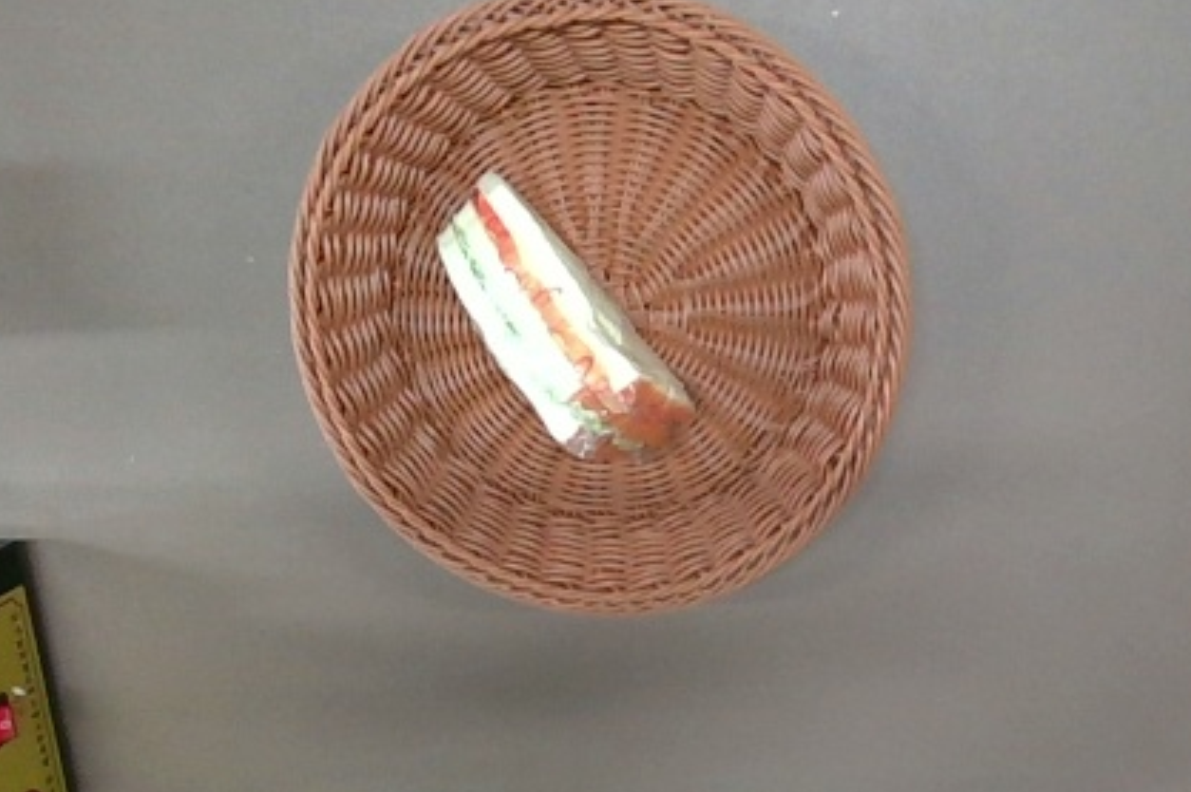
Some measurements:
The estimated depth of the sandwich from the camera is 478 mm.
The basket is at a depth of 549 mm.
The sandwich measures 55 mm across.
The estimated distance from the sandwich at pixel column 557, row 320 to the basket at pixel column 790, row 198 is 148 mm.
